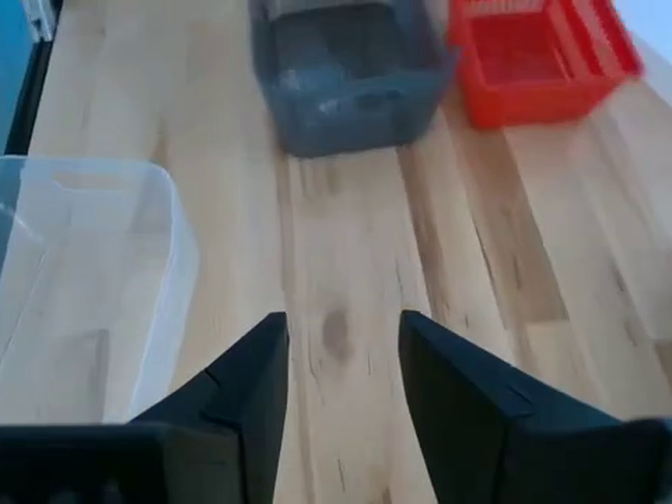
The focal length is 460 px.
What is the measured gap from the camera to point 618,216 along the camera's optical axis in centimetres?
34.1

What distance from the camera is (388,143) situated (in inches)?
14.38

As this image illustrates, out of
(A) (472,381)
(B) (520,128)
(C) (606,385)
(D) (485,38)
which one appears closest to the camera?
(A) (472,381)

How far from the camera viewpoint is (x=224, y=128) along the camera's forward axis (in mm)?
384

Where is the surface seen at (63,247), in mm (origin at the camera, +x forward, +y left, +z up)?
(336, 211, 4)

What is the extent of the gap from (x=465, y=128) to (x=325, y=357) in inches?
8.60

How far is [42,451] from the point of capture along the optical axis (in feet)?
0.108

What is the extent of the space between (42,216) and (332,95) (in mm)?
250

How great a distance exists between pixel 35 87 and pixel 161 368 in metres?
0.319

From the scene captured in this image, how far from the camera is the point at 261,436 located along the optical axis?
0.228 ft

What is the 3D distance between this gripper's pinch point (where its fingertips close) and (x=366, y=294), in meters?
0.208

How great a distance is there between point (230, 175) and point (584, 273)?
268 mm

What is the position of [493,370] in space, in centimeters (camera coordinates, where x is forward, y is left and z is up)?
(7.7, -2.6, -1.9)

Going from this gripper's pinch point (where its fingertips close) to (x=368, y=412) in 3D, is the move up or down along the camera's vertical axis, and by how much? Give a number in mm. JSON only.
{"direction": "down", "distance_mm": 80}

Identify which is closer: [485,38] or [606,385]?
[606,385]

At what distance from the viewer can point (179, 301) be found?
0.316 metres

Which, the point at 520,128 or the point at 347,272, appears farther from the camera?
the point at 520,128

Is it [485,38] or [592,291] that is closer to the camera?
[592,291]

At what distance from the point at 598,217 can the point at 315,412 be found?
24.4 centimetres

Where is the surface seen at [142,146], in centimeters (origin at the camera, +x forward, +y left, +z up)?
(37.8, 16.6, 9.1)

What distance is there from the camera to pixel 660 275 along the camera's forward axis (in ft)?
1.052

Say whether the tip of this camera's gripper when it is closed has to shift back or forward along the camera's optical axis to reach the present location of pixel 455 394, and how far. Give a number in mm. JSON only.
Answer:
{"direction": "back", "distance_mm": 33}

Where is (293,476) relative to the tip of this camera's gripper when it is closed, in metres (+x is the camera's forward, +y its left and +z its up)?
(0.158, 0.028, -0.114)

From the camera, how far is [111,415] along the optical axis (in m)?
0.282

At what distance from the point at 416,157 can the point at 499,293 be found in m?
0.123

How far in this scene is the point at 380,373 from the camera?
0.964ft

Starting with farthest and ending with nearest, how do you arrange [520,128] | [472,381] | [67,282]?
[520,128]
[67,282]
[472,381]
